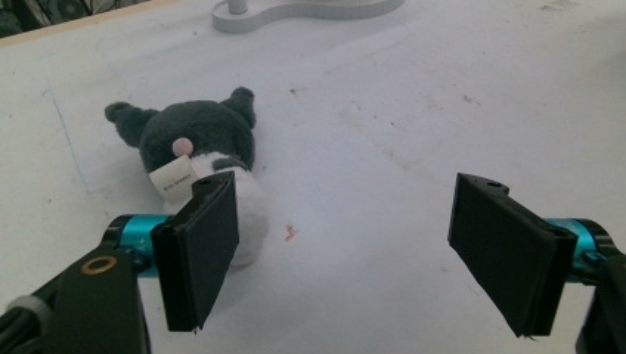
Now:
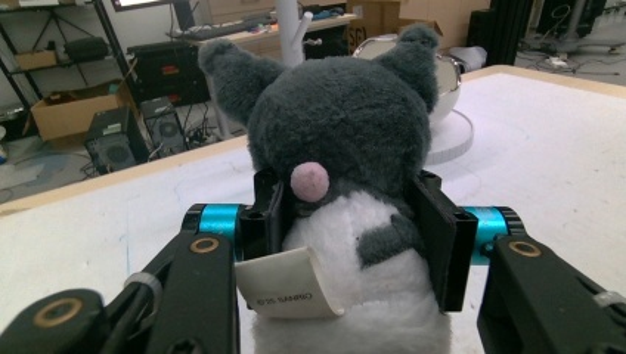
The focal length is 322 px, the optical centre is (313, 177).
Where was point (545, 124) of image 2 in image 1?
out of view
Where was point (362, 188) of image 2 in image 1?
moved
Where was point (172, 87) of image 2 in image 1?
out of view
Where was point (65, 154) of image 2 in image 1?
out of view
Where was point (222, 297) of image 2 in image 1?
on the gripper
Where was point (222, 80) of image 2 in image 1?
moved
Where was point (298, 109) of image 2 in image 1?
moved
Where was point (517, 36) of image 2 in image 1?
out of view
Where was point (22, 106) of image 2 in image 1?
out of view
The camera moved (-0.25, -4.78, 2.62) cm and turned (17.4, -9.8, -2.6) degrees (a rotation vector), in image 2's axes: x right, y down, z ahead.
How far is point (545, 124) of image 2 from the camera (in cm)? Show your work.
Match in image 1: out of view, so can't triangulate
Depth by eye ≈ 41.2 cm
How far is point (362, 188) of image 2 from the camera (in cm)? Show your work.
Match in image 1: it moved, so can't triangulate
Depth by eye ≈ 8.6 cm
